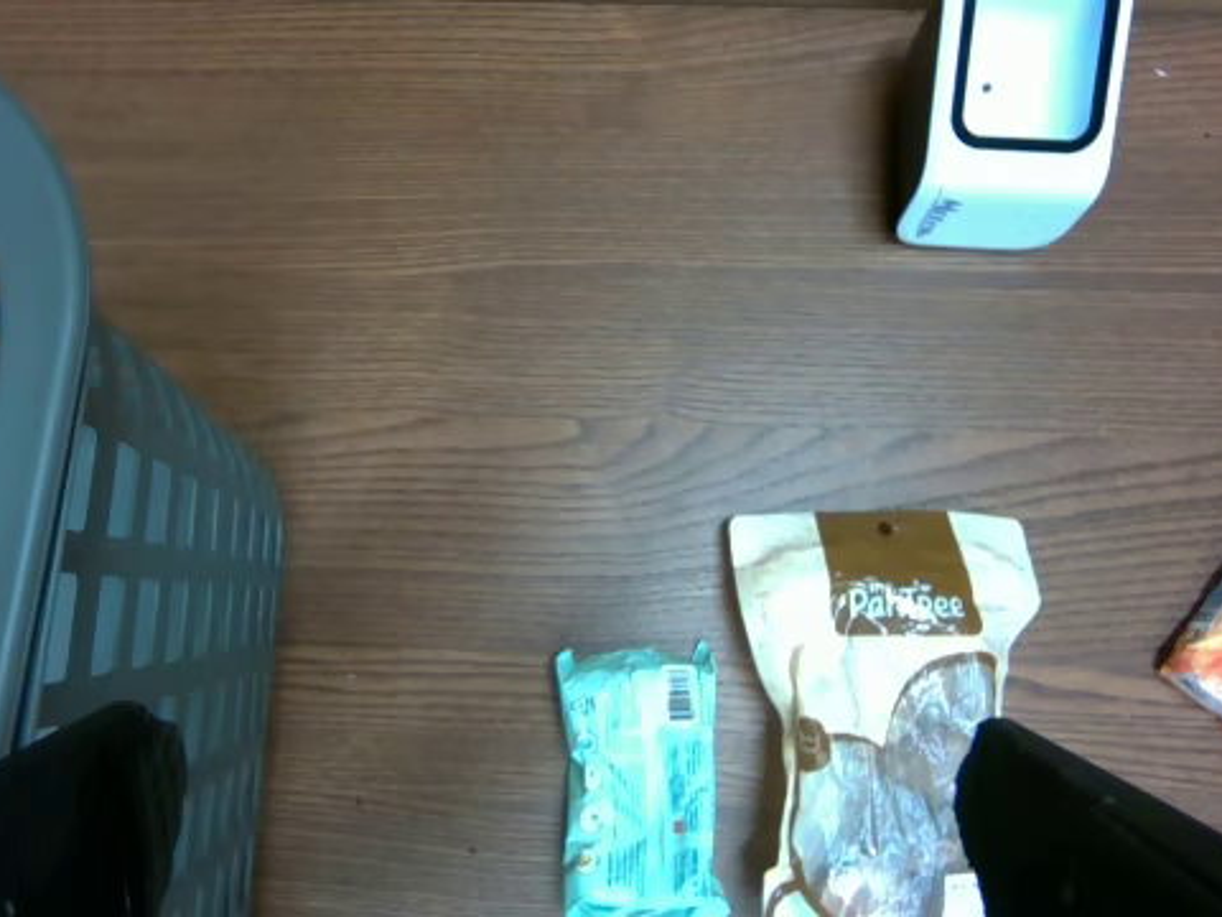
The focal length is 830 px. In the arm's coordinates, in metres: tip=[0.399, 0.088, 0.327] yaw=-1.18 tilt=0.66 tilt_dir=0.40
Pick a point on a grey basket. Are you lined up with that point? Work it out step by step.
Grey basket: pixel (14, 518)
Going straight down, the gripper lands at: (563, 660)
Gap right in the picture ≈ -0.088 m
Gap up in the picture ≈ 0.031 m
Picture right, in the arm's axes = (cos(yaw), sin(yaw)) = (cos(-1.18), sin(-1.18)) = (0.381, -0.925)
Picture up, in the arm's axes = (-sin(yaw), cos(yaw)) = (0.925, 0.381)
Move = gap right · picture right + gap up · picture up = -0.088 · (0.381, -0.925) + 0.031 · (0.925, 0.381) = (-0.005, 0.093) m
New position = tip + move = (0.399, 0.088) + (-0.005, 0.093) = (0.394, 0.181) m
Distance to move = √((-0.005)² + 0.093²) = 0.093 m
Lined up (within 0.02 m)? 0.093 ≥ 0.02, so no
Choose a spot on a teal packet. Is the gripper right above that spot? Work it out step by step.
Teal packet: pixel (637, 696)
Going straight down, the gripper lands at: (563, 660)
Gap right in the picture ≈ 0.035 m
Gap up in the picture ≈ -0.017 m
Picture right, in the arm's axes = (cos(yaw), sin(yaw)) = (cos(-1.18), sin(-1.18)) = (0.381, -0.925)
Picture up, in the arm's axes = (-sin(yaw), cos(yaw)) = (0.925, 0.381)
Move = gap right · picture right + gap up · picture up = 0.035 · (0.381, -0.925) + (-0.017) · (0.925, 0.381) = (-0.002, -0.039) m
New position = tip + move = (0.399, 0.088) + (-0.002, -0.039) = (0.397, 0.049) m
Distance to move = √((-0.002)² + (-0.039)²) = 0.039 m
Lined up (within 0.02 m)? 0.039 ≥ 0.02, so no
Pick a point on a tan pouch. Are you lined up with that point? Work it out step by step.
Tan pouch: pixel (892, 597)
Going straight down, the gripper lands at: (563, 660)
Gap right in the picture ≈ 0.154 m
Gap up in the picture ≈ 0.031 m
Picture right, in the arm's axes = (cos(yaw), sin(yaw)) = (cos(-1.18), sin(-1.18)) = (0.381, -0.925)
Picture up, in the arm's axes = (-sin(yaw), cos(yaw)) = (0.925, 0.381)
Move = gap right · picture right + gap up · picture up = 0.154 · (0.381, -0.925) + 0.031 · (0.925, 0.381) = (0.087, -0.131) m
New position = tip + move = (0.399, 0.088) + (0.087, -0.131) = (0.486, -0.043) m
Distance to move = √(0.087² + (-0.131)²) = 0.157 m
Lined up (within 0.02 m)? 0.157 ≥ 0.02, so no
